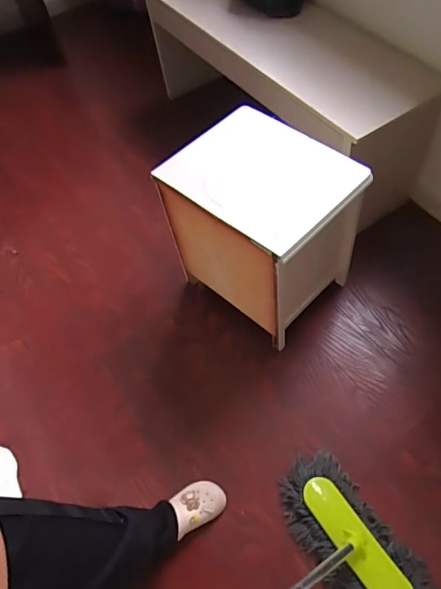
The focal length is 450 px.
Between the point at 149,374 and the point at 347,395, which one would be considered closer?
the point at 347,395

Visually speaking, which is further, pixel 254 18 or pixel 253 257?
pixel 254 18

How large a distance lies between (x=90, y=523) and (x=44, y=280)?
1.233 metres

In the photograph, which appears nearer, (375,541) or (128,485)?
(375,541)

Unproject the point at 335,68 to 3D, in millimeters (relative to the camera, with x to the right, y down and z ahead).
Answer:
(455, -869, 1771)

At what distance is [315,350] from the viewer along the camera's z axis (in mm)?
1427

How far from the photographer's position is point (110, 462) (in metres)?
1.301

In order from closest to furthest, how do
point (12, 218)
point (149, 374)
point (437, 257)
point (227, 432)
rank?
point (227, 432) → point (149, 374) → point (437, 257) → point (12, 218)

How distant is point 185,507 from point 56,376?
0.647 meters

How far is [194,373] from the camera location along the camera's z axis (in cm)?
143.1

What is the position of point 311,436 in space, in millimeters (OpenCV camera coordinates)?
(267, 415, 1252)

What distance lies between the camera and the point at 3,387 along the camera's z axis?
4.839 feet

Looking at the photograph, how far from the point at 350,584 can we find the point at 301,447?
359mm

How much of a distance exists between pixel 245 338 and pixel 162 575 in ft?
2.285

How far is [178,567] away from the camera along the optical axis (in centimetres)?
108.3

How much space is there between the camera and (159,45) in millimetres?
2230

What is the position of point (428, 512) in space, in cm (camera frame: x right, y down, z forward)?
(53.9, 56.6, 107.3)

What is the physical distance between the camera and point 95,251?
175.8 centimetres

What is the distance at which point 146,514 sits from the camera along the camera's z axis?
3.215ft

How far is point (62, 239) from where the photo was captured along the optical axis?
180.8 centimetres

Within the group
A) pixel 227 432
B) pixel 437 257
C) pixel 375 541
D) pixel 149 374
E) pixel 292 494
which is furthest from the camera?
pixel 437 257

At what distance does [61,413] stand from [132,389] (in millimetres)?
220

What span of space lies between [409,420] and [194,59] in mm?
1732
